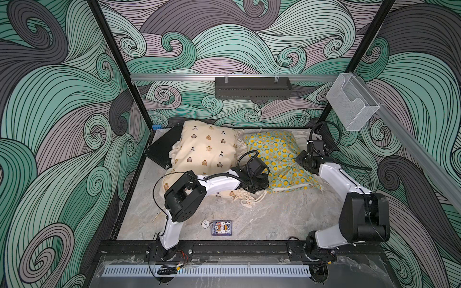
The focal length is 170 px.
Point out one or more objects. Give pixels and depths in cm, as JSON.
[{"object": "black base rail", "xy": [185, 247], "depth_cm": 75.2}, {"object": "small round white token", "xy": [205, 224], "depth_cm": 82.5}, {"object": "playing card box", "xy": [218, 227], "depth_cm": 80.0}, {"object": "white slotted cable duct", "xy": [300, 270], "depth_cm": 71.1}]
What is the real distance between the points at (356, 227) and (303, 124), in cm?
92.4
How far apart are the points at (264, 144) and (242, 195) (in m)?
0.31
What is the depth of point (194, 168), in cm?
90.4
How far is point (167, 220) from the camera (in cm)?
55.1
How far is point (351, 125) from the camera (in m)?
0.81
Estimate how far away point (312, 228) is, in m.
0.82
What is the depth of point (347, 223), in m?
0.46
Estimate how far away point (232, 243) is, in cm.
78.2
